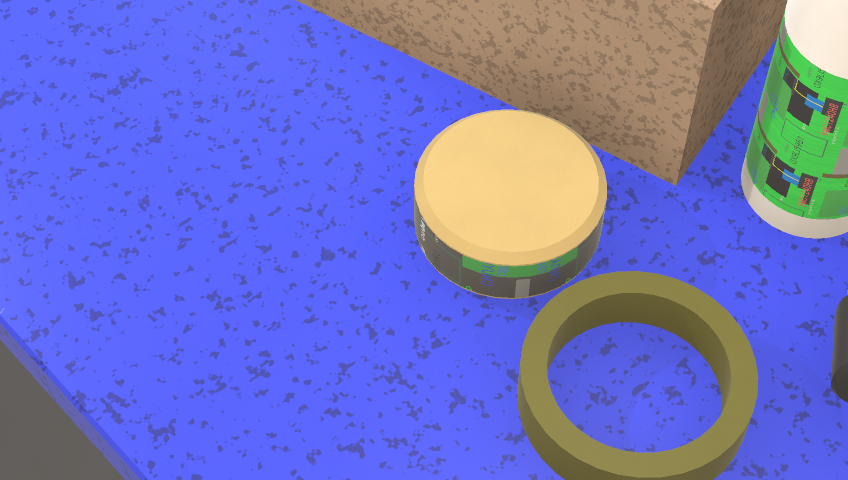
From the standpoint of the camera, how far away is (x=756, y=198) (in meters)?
0.748

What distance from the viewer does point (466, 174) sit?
0.722 metres

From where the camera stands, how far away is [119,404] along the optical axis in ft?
2.286

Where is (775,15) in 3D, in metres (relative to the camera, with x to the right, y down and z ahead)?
(0.167, -0.107, 0.783)

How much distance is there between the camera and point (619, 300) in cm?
70.5

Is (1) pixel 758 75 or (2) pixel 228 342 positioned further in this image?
(1) pixel 758 75

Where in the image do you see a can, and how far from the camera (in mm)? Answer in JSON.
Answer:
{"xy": [509, 203], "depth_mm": 713}

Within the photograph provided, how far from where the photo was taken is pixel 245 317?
2.367 feet

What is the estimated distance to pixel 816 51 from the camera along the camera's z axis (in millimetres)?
655

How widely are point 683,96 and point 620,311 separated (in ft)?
0.319

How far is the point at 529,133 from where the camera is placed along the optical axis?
735 mm

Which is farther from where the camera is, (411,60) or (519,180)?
(411,60)

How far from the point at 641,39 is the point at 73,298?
0.895 feet

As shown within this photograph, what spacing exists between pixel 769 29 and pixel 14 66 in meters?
0.366

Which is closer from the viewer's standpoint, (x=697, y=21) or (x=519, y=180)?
(x=697, y=21)

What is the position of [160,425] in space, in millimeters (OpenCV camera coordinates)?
(-111, 78, 691)

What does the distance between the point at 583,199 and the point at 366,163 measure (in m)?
0.112

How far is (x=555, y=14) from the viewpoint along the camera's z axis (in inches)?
28.41
